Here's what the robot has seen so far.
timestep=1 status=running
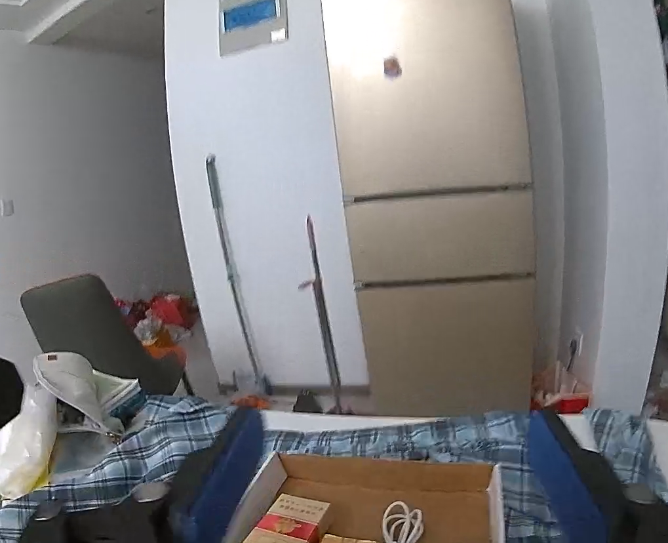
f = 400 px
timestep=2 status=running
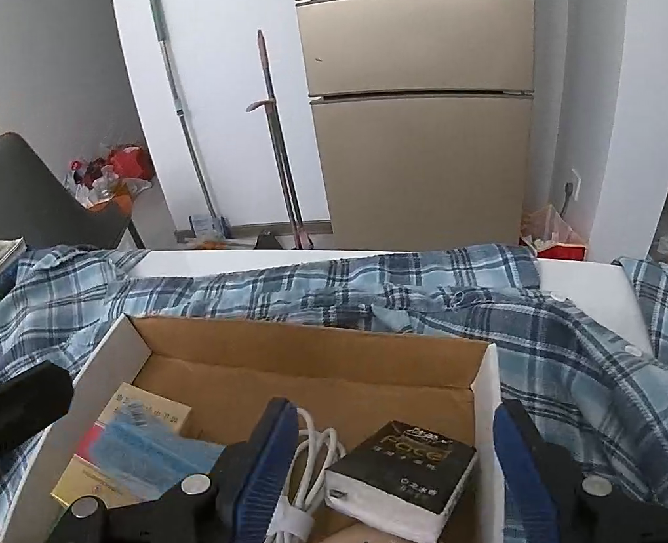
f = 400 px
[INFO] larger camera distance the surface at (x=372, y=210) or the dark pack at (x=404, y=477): the surface at (x=372, y=210)
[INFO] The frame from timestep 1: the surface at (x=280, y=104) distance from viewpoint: 1.578 m
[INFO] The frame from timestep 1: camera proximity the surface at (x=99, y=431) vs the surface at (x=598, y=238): the surface at (x=99, y=431)
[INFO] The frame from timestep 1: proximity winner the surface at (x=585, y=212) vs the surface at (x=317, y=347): the surface at (x=585, y=212)
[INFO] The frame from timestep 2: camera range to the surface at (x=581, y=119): 1.037 m
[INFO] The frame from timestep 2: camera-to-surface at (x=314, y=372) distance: 0.235 m
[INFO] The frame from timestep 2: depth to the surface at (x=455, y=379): 0.210 m
